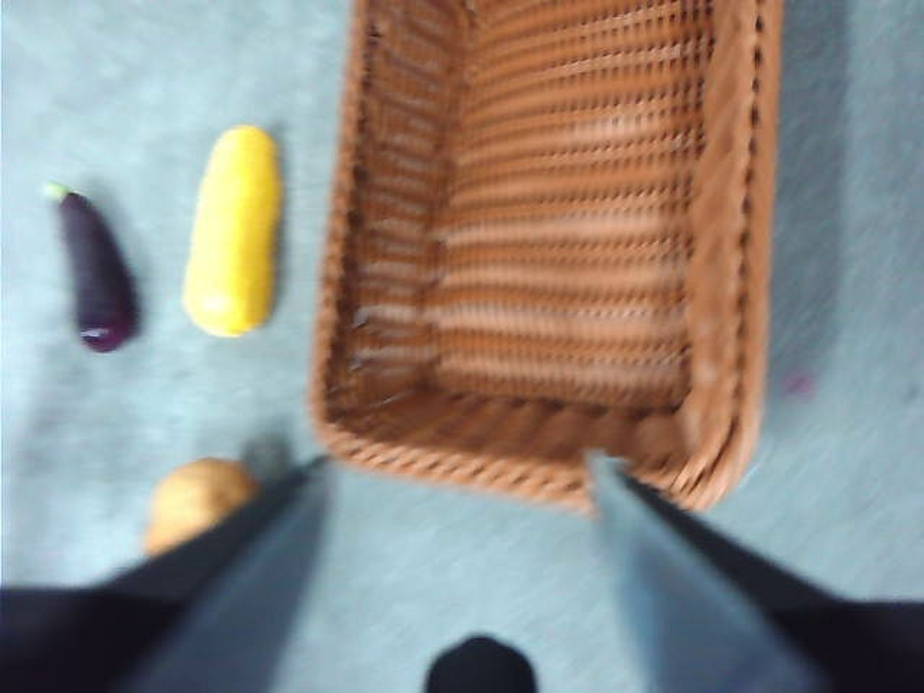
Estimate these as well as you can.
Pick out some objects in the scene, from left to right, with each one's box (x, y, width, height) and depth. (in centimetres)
- purple eggplant: [45, 183, 92, 169]; 44.3 cm
- orange-brown round vegetable: [144, 458, 114, 98]; 34.2 cm
- yellow squash: [183, 126, 99, 210]; 38.4 cm
- brown wicker basket: [312, 0, 469, 508]; 30.9 cm

